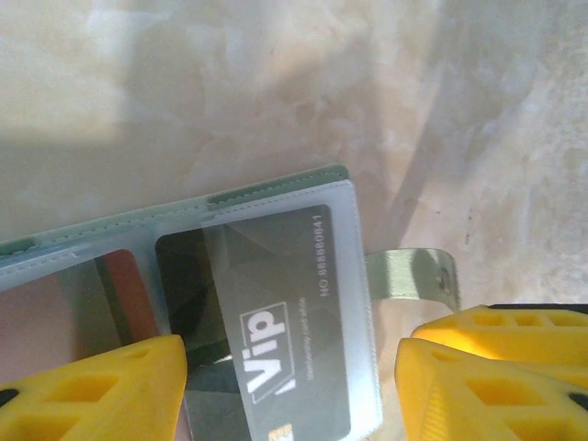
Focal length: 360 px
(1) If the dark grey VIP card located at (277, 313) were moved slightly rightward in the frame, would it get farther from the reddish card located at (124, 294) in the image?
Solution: Yes
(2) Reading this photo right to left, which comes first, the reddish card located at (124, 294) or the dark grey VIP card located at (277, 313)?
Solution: The dark grey VIP card
